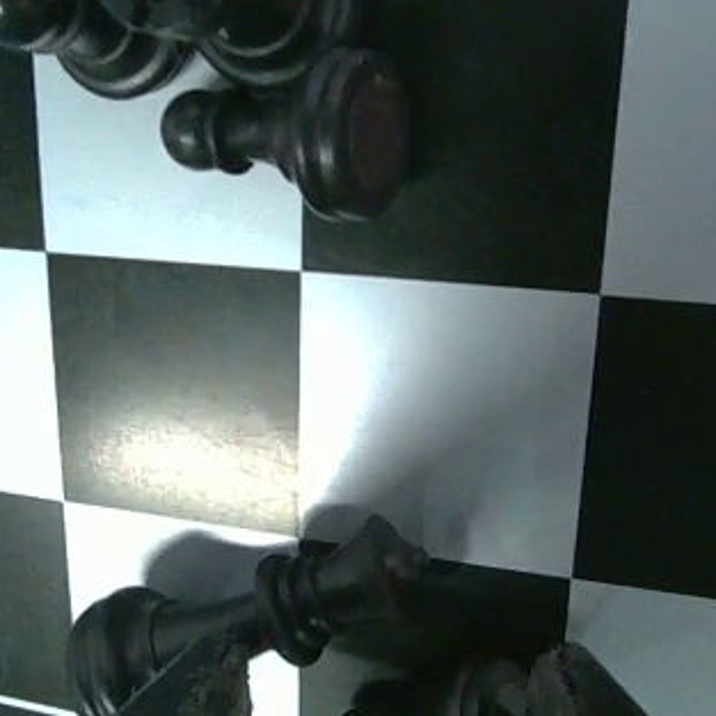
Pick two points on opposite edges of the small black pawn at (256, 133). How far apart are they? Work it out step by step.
True size: about 2.5 cm
Edges: (163, 133), (408, 133)
Size in the image = 408 - 163 = 245 px
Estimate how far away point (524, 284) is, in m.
0.091
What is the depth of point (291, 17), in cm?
7.9
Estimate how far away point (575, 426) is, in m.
0.094
